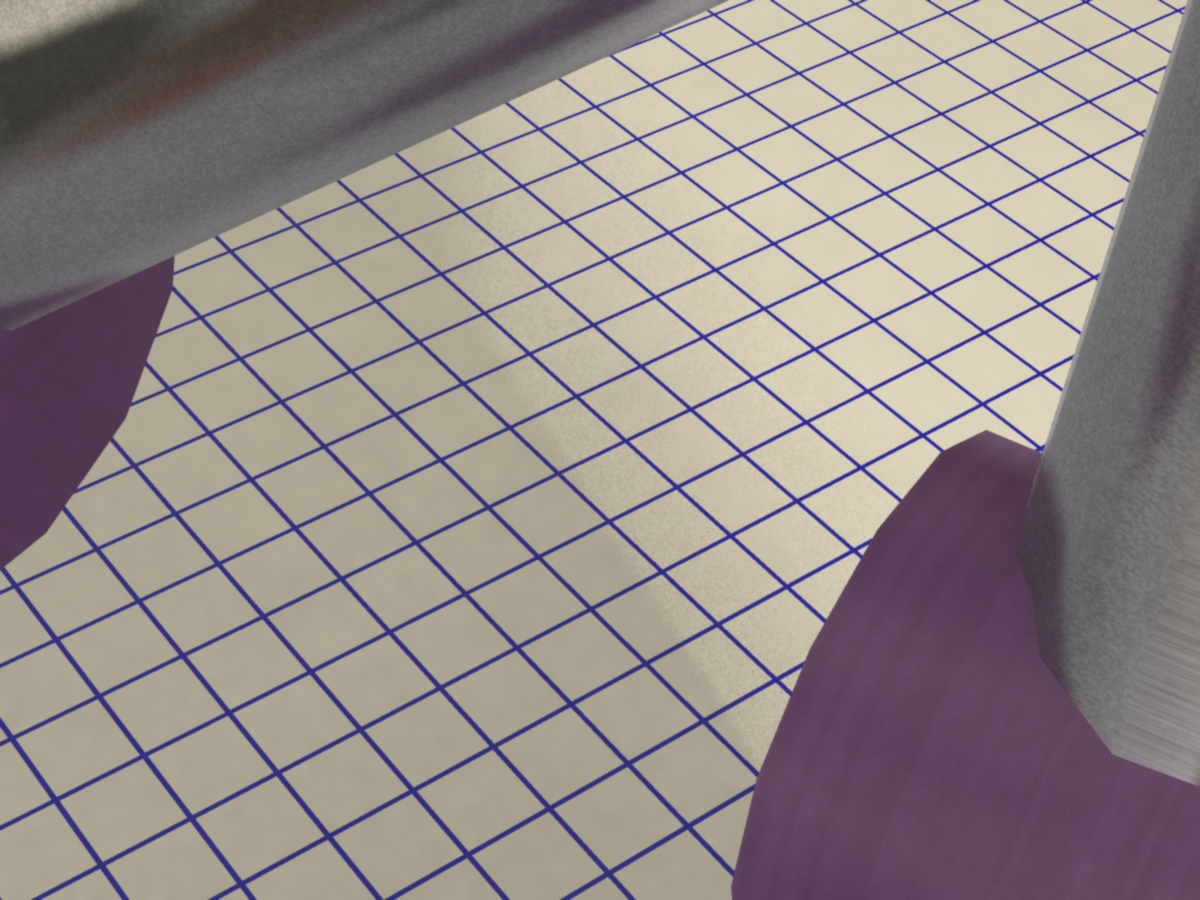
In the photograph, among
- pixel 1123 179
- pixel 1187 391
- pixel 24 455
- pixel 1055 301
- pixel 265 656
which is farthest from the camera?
pixel 1123 179

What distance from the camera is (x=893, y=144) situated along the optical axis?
2.566ft

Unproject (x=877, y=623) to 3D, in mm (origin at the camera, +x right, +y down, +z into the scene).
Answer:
(38, 24, 302)

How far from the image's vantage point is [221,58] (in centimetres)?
24.7

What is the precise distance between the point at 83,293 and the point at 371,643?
1.070 ft

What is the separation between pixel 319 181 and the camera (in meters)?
0.273

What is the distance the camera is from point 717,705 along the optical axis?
23.09 inches

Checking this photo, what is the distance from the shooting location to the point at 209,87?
9.82 inches

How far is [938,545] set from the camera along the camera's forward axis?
306 millimetres

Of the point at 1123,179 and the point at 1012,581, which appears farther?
the point at 1123,179

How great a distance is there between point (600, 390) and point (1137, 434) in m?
0.408

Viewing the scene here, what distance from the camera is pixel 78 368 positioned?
0.988 ft

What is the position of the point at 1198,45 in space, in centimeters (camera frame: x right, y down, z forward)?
(7.3, -4.9, 26.9)

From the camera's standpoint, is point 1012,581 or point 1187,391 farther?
point 1012,581

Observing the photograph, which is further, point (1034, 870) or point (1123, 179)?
point (1123, 179)

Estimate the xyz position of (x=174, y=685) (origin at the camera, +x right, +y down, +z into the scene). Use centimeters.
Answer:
(-11.3, 6.2, 58.7)

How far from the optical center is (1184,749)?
28.2 centimetres

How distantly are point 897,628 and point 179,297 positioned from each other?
450 millimetres

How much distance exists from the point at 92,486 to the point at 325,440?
2.72 inches

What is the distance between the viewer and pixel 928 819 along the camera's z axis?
29.5 centimetres

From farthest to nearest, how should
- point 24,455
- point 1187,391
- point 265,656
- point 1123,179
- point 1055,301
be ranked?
1. point 1123,179
2. point 1055,301
3. point 265,656
4. point 24,455
5. point 1187,391

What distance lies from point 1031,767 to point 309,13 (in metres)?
0.134
